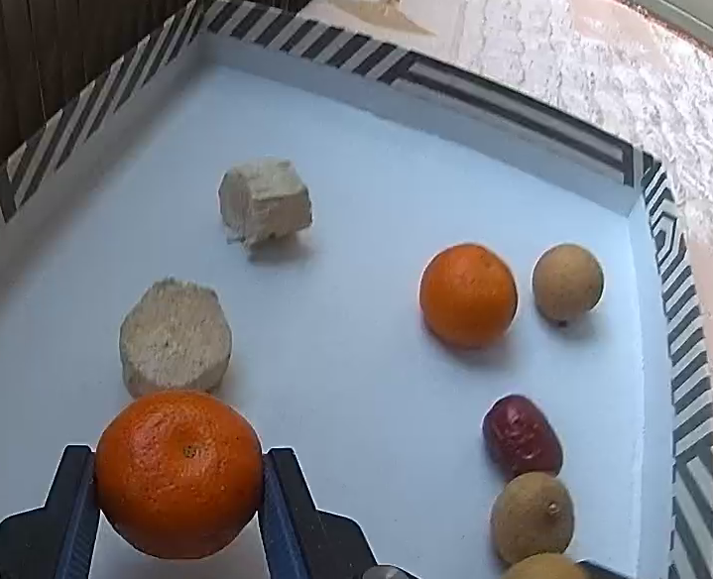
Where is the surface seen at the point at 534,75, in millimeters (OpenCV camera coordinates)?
(120, -132, 361)

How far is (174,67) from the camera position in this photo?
0.798ft

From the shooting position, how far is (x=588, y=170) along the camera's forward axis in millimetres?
268

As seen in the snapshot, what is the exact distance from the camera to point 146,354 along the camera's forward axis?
14.6cm

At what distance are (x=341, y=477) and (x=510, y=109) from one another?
18.0cm

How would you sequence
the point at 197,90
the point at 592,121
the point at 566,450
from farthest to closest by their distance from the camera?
the point at 592,121
the point at 197,90
the point at 566,450

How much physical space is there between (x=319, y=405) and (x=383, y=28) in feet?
0.87

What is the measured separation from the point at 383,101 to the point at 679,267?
0.15m

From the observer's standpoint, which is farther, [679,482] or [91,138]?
[91,138]

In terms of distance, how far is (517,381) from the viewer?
19.4 centimetres

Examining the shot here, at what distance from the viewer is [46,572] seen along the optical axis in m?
0.07

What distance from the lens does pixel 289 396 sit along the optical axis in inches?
6.63

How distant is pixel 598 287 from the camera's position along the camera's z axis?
205mm

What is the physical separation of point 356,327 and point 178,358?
2.44 inches

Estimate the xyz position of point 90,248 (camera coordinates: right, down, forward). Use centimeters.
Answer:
(-8.5, -1.4, 18.5)

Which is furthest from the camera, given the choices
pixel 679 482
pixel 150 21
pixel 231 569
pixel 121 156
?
pixel 150 21

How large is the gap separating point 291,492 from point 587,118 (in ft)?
1.04

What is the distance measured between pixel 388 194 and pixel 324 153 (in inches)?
1.25

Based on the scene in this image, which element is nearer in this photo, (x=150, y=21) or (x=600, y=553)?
(x=600, y=553)

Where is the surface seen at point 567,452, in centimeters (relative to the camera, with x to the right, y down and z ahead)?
(6.9, 4.9, 18.2)

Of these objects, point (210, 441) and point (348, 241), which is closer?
point (210, 441)

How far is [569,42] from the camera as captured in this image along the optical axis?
429 mm

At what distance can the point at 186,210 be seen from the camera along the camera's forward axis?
20.6cm
